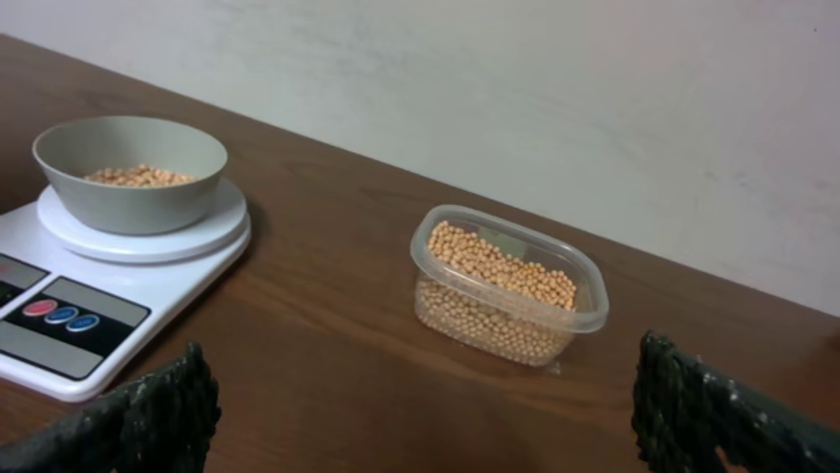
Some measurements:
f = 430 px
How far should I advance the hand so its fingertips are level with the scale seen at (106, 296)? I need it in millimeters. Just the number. 155
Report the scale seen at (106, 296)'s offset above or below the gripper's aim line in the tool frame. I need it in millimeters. down 76
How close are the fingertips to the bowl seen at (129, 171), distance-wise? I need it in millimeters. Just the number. 354
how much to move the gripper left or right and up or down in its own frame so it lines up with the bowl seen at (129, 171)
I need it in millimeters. left 236 and down 26
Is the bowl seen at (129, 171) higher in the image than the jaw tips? yes
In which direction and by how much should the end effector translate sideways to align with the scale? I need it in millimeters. left 198
